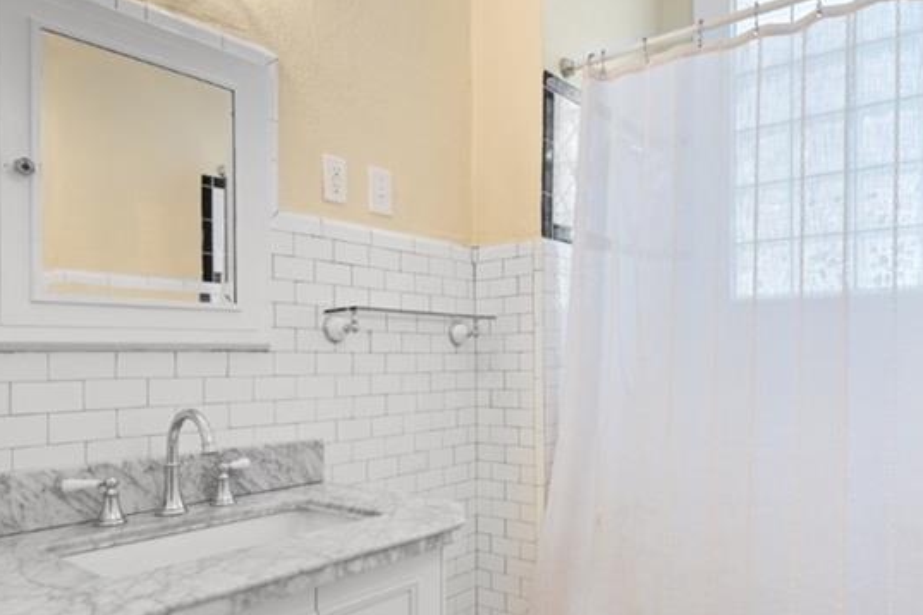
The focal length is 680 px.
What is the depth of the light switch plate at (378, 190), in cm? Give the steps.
Edges: (380, 166), (380, 215)
True size: about 12.5 cm
Size in pixels = 215 - 166 = 49 px
Distance from the camera = focal length * true size / size in pixels = 680 * 12.5 / 49 = 173.5 cm
